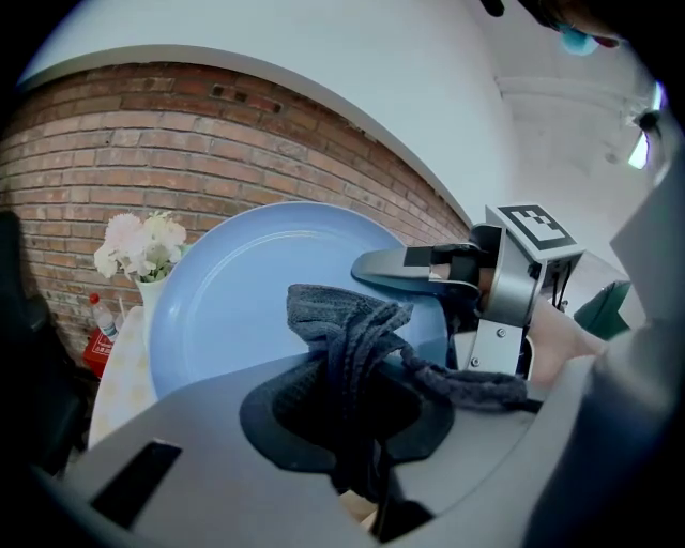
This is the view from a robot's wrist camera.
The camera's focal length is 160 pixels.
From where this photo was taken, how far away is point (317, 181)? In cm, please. Looks like 55.8 centimetres.
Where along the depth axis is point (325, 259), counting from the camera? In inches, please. Its depth is about 6.9 inches.
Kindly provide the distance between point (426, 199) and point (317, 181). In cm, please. Around 73.0 centimetres, point to point.
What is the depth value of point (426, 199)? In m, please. Approximately 0.909 metres.
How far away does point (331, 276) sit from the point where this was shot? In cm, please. Maybe 16.9 centimetres.
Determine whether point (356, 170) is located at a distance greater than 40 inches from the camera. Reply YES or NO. NO
